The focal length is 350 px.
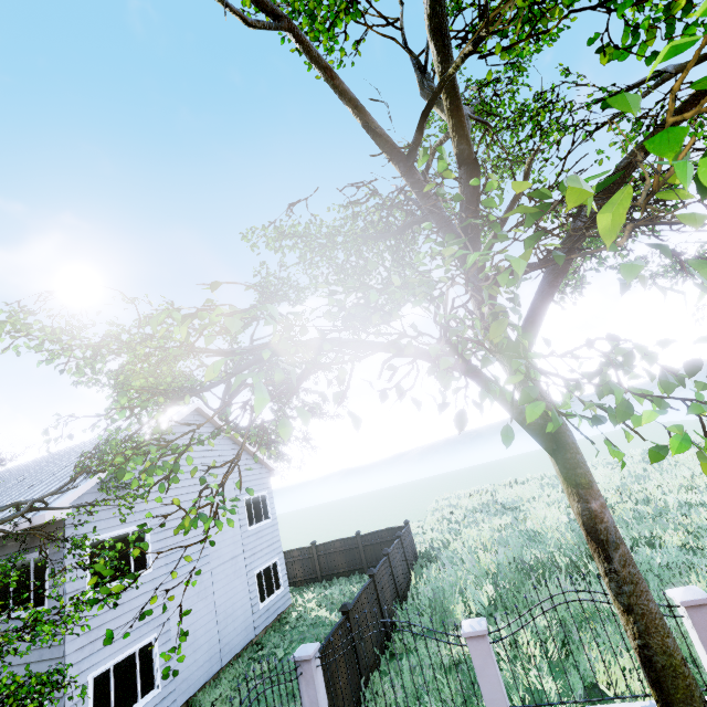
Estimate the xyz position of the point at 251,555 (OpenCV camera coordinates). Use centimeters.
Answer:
(-434, 857, 1503)

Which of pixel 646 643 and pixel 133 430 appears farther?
pixel 133 430

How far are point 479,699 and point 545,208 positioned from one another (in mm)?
9979

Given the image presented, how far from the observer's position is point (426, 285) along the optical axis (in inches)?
148

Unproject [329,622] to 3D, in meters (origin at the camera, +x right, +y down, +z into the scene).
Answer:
(-0.91, 10.34, 13.59)

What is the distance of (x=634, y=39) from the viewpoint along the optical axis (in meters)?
4.03

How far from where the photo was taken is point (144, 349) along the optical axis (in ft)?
24.0

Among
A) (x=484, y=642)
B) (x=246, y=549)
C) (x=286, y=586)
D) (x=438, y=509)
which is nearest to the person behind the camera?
(x=484, y=642)

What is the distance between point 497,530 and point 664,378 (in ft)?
70.0

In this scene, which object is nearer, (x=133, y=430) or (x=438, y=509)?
(x=133, y=430)

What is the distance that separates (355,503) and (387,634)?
174 ft

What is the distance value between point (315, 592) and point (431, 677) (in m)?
10.6

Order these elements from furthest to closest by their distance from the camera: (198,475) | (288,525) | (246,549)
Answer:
(288,525)
(246,549)
(198,475)

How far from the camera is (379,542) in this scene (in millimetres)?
18719

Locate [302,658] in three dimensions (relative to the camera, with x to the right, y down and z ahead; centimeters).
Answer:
(-97, 580, 671)

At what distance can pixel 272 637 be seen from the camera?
13.5m

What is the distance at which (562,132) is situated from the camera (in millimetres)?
8648

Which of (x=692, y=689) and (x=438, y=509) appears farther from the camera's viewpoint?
(x=438, y=509)

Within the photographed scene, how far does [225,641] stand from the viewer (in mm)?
12398

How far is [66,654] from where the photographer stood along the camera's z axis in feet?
26.7

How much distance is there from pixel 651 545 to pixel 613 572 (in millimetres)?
11008

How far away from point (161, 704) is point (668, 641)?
40.0ft

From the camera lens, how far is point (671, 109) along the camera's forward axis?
3.46 ft
